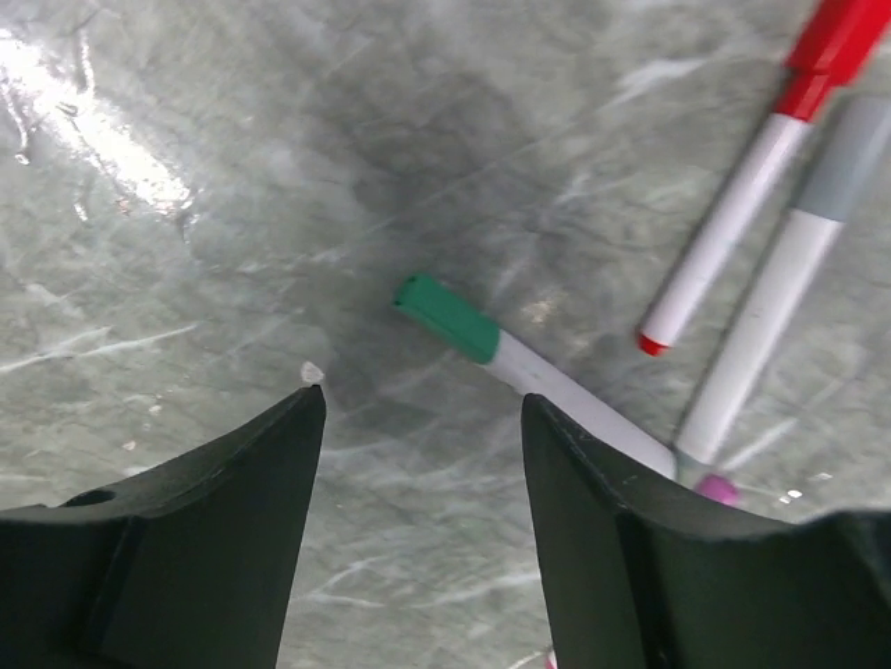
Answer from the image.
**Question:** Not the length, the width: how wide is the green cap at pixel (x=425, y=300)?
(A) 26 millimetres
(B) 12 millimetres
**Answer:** B

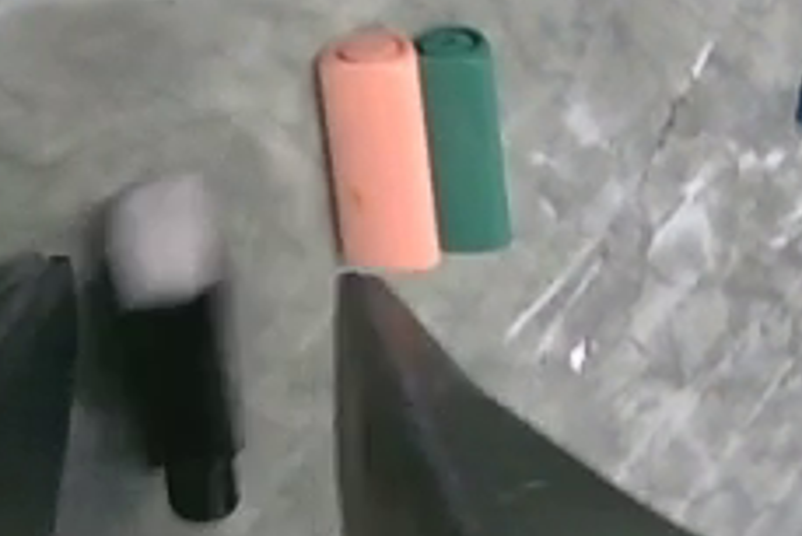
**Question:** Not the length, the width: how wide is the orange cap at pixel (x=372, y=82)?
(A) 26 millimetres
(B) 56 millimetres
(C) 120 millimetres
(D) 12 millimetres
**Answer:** D

